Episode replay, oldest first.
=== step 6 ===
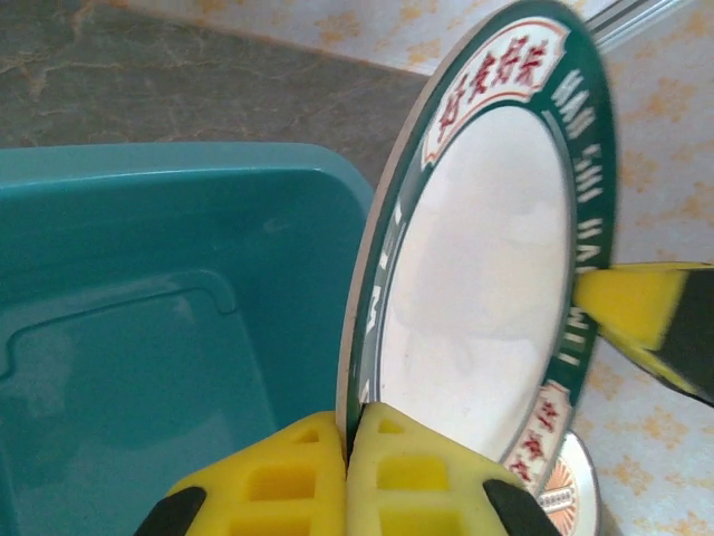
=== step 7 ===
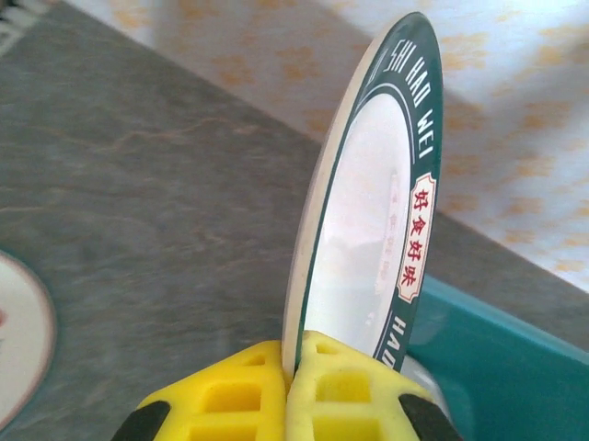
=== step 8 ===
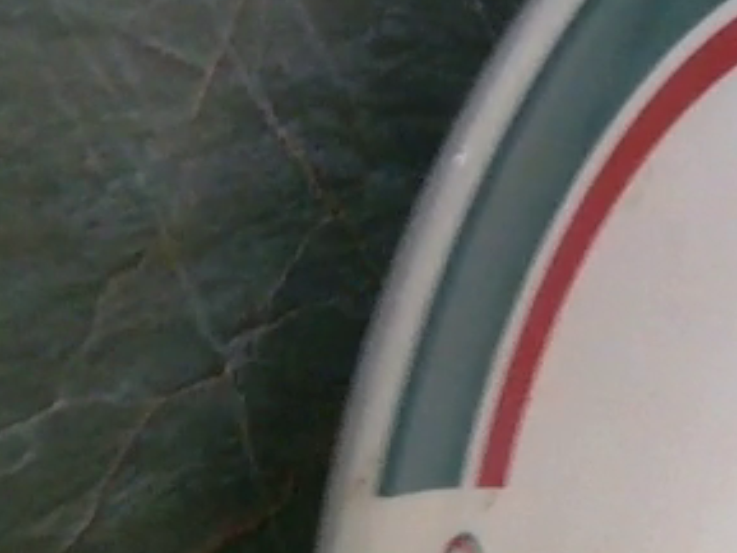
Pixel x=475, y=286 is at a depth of 7.3 centimeters.
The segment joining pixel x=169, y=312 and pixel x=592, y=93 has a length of 3.8 centimeters.
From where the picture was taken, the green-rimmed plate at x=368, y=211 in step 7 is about 17.2 centimeters away.
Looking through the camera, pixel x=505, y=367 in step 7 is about 41.6 centimeters away.
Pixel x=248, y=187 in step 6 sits 23.2 centimeters from the camera.
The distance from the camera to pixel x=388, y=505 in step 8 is 6.7 centimeters.
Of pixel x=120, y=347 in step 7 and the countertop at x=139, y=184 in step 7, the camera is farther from the countertop at x=139, y=184 in step 7.
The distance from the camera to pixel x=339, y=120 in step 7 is 8.1 centimeters.
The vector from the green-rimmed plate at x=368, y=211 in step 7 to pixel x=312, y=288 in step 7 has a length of 5.5 centimeters.
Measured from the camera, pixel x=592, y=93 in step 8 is 8.3 centimeters away.
